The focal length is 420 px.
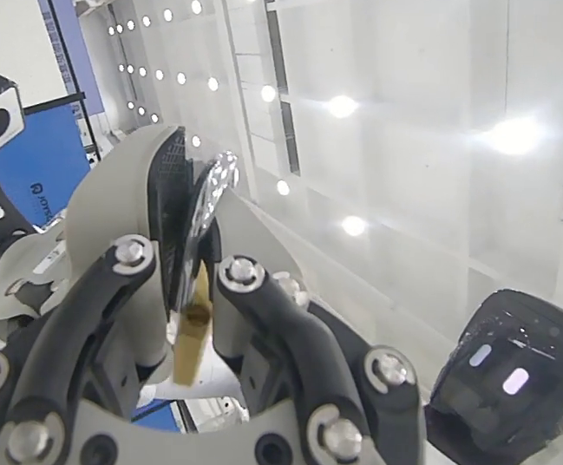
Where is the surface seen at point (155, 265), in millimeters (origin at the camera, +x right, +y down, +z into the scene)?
(-27, 8, 89)

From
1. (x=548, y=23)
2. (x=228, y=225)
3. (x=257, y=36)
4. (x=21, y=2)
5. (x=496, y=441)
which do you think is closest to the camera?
(x=228, y=225)

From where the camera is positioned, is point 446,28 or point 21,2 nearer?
point 21,2

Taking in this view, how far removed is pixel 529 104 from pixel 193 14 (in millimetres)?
4918

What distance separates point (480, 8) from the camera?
3.961 metres

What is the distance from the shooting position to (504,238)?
4880mm

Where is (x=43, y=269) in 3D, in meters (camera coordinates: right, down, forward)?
(-0.123, 0.021, 0.202)

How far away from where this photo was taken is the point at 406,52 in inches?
177.10

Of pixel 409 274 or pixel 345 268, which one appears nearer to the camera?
pixel 409 274

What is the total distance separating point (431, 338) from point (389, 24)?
13.205 feet

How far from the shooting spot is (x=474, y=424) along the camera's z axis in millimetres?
643

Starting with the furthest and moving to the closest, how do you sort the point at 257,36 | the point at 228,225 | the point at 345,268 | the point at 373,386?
the point at 345,268 → the point at 257,36 → the point at 228,225 → the point at 373,386

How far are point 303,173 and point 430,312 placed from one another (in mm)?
2497

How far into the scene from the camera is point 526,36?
3.876m

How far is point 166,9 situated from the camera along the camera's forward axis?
21.565 feet

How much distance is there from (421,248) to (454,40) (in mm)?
2505

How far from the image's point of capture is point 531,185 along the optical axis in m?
4.464

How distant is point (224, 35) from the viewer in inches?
239.05

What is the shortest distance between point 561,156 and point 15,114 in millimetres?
4862

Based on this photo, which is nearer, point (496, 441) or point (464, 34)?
point (496, 441)

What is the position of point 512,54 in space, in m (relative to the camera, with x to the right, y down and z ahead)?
(2.137, -1.646, 4.011)

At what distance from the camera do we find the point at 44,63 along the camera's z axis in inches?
106.40

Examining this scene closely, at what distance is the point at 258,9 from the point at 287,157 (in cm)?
222.4
